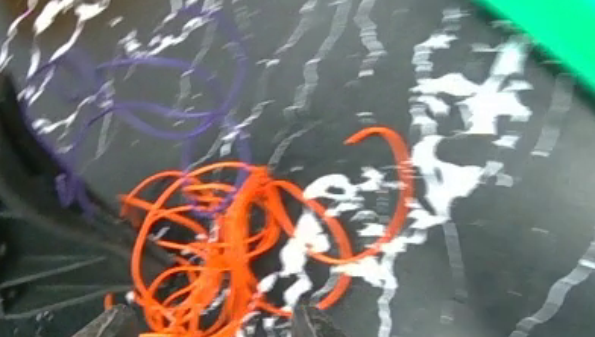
measured depth of the spot at (331, 331)	119 millimetres
sensor-to-spot at (204, 76) distance	335 millimetres
the spot at (222, 167)–the spot at (157, 17) distance	94 millimetres
the spot at (478, 69) depth estimate	272 millimetres
the spot at (157, 17) or the spot at (260, 231) in front	The spot at (260, 231)
real distance the spot at (204, 76) to the spot at (478, 69)	134 millimetres
